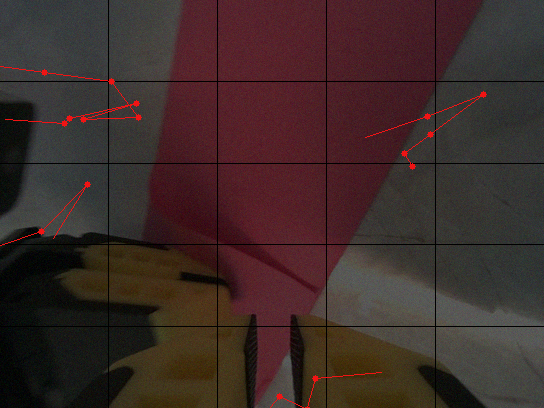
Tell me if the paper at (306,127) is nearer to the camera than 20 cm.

yep

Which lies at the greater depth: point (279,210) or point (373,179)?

point (279,210)

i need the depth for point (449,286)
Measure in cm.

about 10.0 cm

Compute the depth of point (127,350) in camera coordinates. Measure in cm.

about 11.1 cm

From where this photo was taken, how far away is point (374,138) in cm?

about 10.0 cm

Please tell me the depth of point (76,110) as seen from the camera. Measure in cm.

about 18.4 cm

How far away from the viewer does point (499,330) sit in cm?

about 9.5 cm

